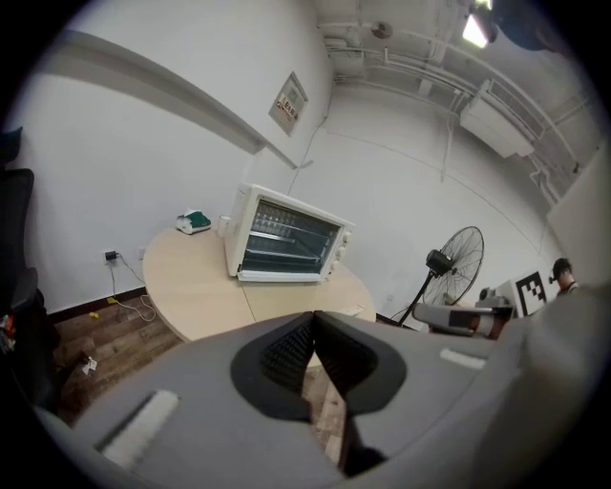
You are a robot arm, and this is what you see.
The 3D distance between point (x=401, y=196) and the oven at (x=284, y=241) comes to 159.8 cm.
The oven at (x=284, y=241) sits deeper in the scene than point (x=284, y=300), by 28.5 cm.
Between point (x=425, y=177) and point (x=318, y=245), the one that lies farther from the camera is point (x=425, y=177).
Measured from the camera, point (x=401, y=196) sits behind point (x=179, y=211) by 69.8 cm.
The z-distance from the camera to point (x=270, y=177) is 145.8 cm.
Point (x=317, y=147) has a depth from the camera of 172.3 cm.
